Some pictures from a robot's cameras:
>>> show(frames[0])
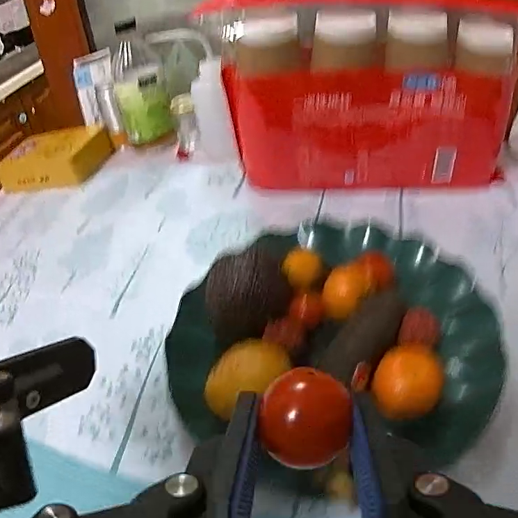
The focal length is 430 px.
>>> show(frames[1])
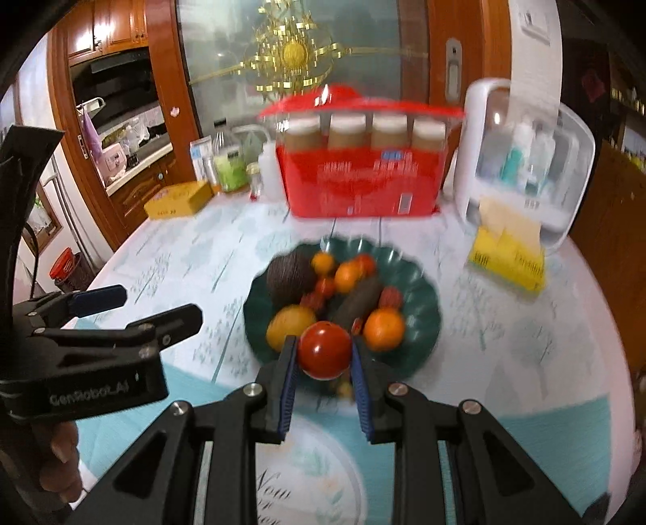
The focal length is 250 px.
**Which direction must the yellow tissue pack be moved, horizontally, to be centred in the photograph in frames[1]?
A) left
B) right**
B

